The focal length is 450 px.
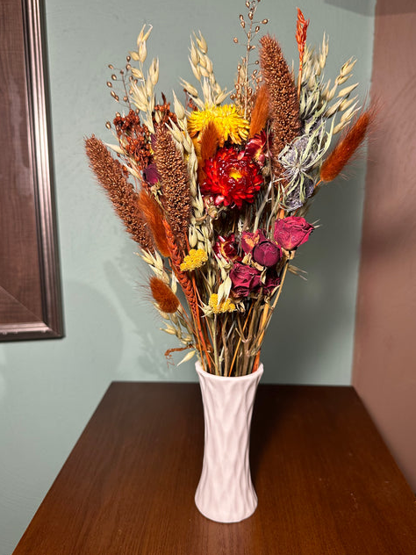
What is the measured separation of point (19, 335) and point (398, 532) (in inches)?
35.1

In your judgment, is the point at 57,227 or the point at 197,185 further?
the point at 57,227

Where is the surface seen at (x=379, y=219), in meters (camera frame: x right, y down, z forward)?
(0.38, -0.13, 0.98)

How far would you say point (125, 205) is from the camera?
608 mm

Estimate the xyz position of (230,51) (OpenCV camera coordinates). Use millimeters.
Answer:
(50, -505, 997)

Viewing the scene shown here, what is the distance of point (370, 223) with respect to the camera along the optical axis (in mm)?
1026

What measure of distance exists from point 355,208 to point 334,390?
453mm

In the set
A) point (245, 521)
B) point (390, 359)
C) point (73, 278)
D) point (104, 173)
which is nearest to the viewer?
point (104, 173)

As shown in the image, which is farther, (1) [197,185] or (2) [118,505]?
(2) [118,505]

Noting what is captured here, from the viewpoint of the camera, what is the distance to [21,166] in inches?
40.4

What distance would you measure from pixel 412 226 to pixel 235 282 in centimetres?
46

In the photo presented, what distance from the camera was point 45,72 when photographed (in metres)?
1.00

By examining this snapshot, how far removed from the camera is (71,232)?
1092 mm

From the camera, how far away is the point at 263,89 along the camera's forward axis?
566 millimetres

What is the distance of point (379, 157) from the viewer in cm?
97

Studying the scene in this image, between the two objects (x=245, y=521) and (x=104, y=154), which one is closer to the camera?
(x=104, y=154)

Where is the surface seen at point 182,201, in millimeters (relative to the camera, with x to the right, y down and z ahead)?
(-31, -95, 562)

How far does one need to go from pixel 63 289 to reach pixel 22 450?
445mm

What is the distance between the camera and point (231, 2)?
0.98 m

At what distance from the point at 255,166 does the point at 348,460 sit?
0.60 meters

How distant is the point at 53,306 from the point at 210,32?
0.73 meters

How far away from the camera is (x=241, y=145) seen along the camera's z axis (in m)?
0.62

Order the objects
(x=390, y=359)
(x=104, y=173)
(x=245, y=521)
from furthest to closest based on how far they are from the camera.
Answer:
(x=390, y=359)
(x=245, y=521)
(x=104, y=173)
